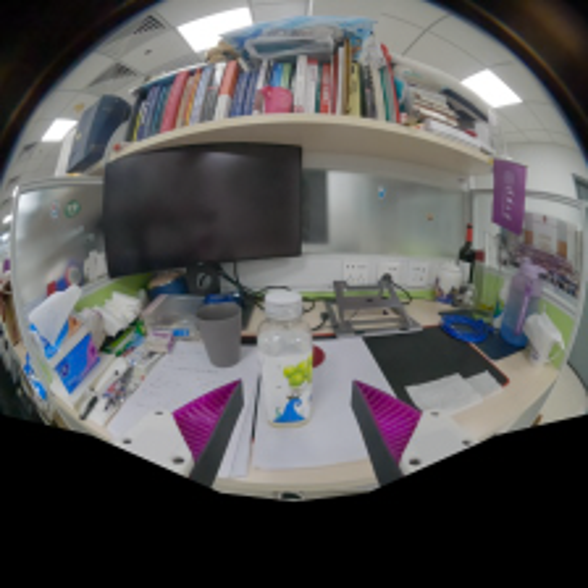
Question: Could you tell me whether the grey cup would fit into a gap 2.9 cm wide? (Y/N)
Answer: N

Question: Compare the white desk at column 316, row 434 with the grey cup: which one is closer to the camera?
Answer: The white desk

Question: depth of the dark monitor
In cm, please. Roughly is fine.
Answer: 52 cm

